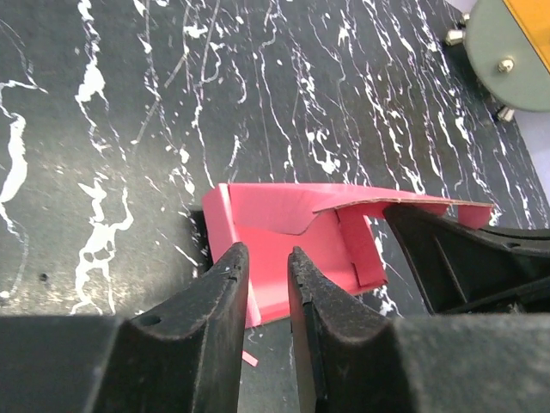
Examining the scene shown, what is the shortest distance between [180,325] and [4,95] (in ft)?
0.62

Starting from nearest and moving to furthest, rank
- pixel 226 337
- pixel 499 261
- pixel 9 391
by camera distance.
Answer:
pixel 9 391
pixel 226 337
pixel 499 261

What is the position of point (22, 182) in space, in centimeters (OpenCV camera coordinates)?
(-12.5, -1.2, 18.1)

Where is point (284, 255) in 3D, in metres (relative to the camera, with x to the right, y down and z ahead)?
(0.007, 0.033, 0.248)

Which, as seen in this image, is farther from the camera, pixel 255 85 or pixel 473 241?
pixel 255 85

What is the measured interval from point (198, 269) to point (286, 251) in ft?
0.20

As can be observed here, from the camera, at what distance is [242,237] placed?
22.9 cm

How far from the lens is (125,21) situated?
0.25 metres

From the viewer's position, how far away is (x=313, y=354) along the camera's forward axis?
0.07m

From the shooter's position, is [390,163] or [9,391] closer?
[9,391]

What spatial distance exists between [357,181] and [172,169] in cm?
17.5

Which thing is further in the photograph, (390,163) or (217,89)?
(390,163)

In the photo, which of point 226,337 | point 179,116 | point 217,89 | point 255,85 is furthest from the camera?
point 255,85

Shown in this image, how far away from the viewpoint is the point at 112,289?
0.620ft

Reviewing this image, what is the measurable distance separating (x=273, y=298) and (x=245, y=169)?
9.4cm

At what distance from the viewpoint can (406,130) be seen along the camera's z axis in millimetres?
428

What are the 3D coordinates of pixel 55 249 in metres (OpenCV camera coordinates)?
(-0.108, 0.021, 0.180)

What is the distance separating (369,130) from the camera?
38.0 cm

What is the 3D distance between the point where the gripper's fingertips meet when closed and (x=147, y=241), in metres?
0.09

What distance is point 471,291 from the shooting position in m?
0.23

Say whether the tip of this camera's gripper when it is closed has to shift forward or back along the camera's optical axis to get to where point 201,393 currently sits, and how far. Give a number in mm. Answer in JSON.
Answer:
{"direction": "back", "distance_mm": 88}

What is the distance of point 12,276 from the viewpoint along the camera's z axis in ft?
0.55

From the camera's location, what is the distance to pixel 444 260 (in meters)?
0.24

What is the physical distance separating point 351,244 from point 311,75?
0.17 meters

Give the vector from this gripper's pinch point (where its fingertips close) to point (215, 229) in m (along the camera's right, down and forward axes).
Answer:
(-0.030, -0.006, 0.060)

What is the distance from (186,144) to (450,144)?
0.38 metres

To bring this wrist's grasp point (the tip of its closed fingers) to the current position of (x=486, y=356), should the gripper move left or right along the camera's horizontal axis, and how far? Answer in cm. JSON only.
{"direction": "right", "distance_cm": 2.1}
